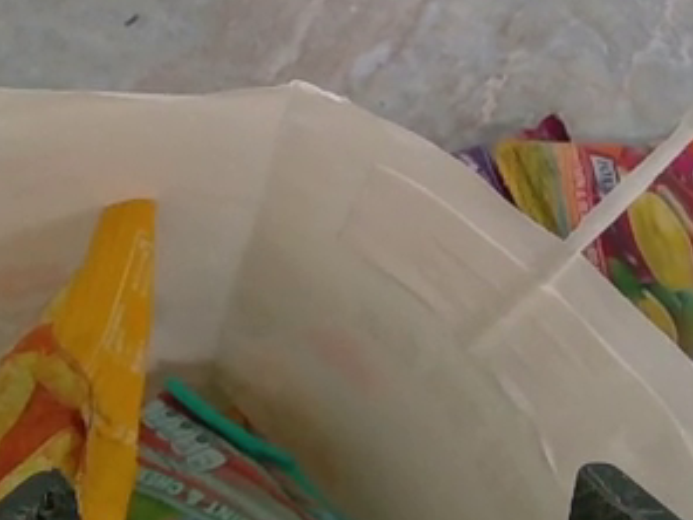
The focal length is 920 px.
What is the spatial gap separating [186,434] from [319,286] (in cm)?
8.5

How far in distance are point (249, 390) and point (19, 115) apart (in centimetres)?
16.4

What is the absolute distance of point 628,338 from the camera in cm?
17.1

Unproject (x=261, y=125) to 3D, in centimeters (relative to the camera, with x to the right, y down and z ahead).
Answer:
(-1.7, -2.7, 18.1)

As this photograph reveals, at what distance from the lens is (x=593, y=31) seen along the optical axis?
21.25 inches

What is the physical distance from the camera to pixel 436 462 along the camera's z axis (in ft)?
0.782

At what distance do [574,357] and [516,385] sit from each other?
0.021 metres

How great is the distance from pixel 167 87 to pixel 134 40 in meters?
0.035

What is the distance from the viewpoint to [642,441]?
0.176 meters

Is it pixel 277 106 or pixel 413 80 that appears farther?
pixel 413 80

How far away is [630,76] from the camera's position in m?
0.529

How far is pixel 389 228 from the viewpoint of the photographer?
0.628ft

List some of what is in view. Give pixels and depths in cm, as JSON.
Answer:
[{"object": "paper bag", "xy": [364, 289], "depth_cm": 21.5}]

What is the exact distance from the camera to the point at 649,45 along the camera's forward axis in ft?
1.779

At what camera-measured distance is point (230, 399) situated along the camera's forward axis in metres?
0.325

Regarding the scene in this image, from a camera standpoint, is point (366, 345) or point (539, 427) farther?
point (366, 345)

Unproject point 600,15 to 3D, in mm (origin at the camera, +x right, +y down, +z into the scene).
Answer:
(152, -147, 546)

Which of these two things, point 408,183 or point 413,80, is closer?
point 408,183
